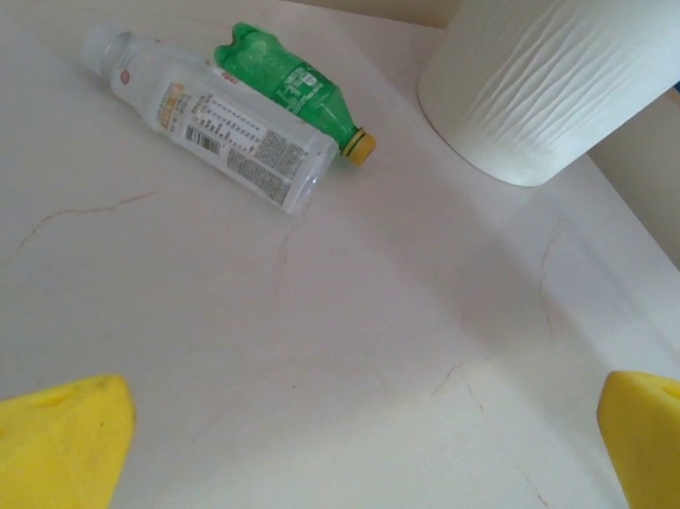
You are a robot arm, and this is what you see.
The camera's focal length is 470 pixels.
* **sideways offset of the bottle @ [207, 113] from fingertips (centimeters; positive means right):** -11.0
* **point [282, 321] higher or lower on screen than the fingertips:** higher
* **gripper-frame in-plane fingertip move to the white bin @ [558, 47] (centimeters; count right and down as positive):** +18.0, -3.4
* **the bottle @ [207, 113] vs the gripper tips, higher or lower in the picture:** higher
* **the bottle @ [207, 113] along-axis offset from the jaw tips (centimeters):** 26.4
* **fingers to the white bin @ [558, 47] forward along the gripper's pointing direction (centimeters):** 38.4
